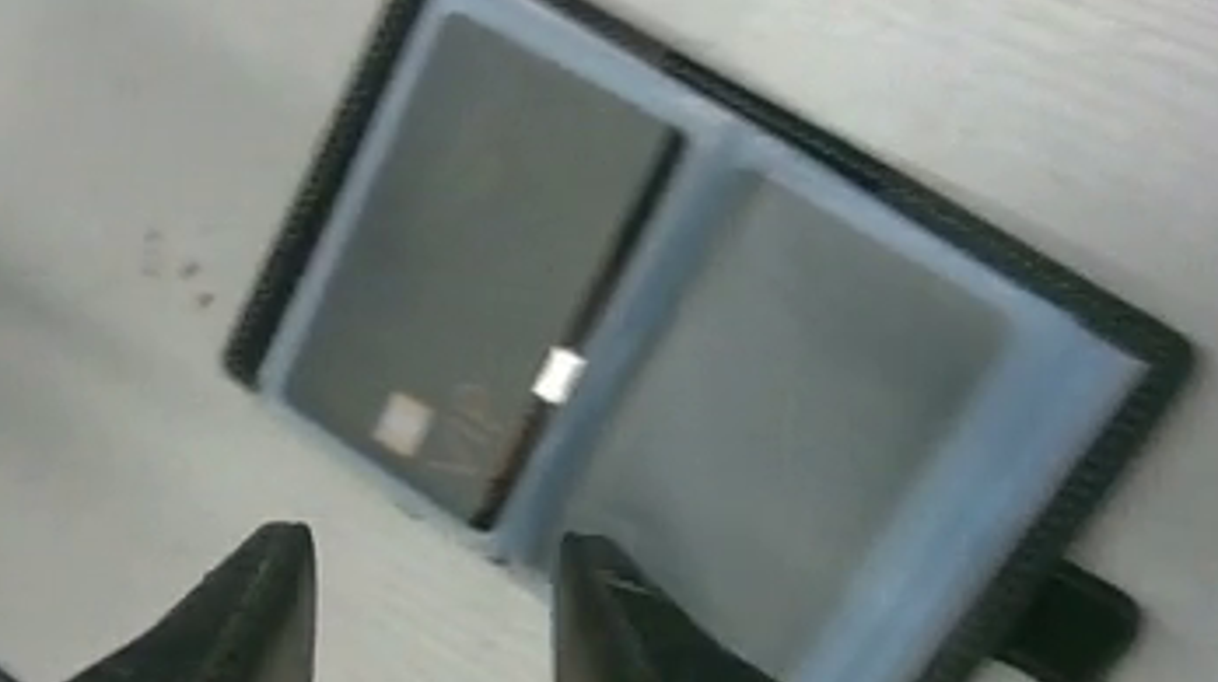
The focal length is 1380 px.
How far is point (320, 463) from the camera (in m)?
0.294
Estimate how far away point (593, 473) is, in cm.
26.3
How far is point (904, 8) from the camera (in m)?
0.230
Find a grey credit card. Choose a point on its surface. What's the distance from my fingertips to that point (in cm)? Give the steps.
Where the fingertips would meet: at (431, 557), depth ~ 14.9 cm
Grey credit card: at (509, 197), depth ~ 26.2 cm
Forward = object depth - fingertip depth = 26.2 - 14.9 = 11.3 cm
Right of the fingertips ~ 1.3 cm
Down from the fingertips ~ -5.4 cm
Distance = sqrt(forward**2 + right**2 + down**2) = sqrt(11.3**2 + 1.3**2 + (-5.4)**2) = 12.6 cm
